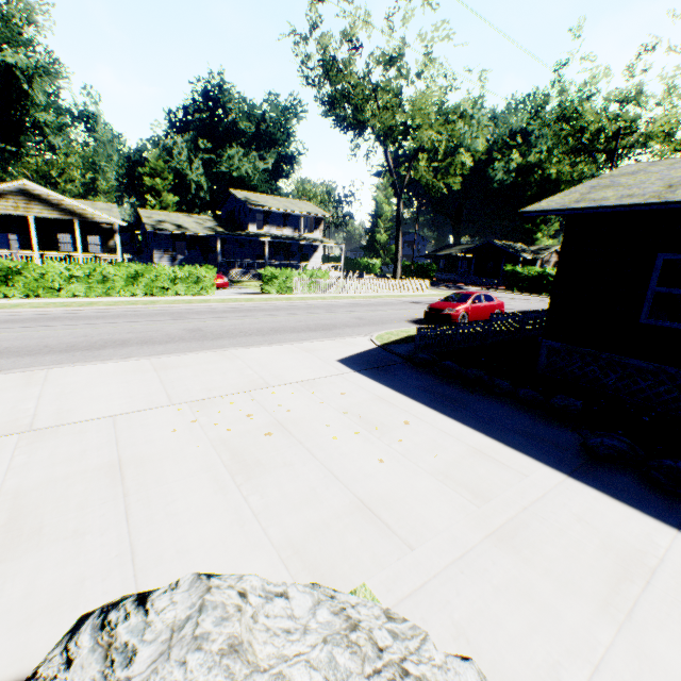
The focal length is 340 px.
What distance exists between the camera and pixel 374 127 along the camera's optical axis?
30.6 meters

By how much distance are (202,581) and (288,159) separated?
61.5 m

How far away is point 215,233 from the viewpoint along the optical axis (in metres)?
34.6

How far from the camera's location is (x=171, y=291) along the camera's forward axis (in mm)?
20688

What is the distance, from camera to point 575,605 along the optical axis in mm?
3223

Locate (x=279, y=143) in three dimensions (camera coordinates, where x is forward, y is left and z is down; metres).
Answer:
(55.59, 9.99, -32.23)

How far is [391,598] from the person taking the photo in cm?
319

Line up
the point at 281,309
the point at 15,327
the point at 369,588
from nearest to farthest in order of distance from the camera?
1. the point at 369,588
2. the point at 15,327
3. the point at 281,309

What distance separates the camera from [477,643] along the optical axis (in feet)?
9.37

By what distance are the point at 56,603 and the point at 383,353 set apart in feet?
30.4

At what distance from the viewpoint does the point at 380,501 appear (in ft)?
14.6

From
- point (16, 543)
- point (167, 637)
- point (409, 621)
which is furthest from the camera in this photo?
point (16, 543)

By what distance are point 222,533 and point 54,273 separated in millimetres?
19736

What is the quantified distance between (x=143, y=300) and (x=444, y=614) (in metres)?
19.9

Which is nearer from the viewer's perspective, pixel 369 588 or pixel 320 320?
pixel 369 588

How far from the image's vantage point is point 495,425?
6773 mm

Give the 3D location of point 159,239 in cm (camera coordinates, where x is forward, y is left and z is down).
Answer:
(3481, 1855, -1028)

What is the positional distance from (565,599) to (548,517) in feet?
3.92

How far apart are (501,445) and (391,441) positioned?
1.98 m

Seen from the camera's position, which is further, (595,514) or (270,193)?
(270,193)

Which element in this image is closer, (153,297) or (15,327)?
(15,327)

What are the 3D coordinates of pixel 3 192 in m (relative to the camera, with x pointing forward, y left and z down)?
(22.58, 22.33, -9.84)

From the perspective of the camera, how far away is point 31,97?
44.0 m
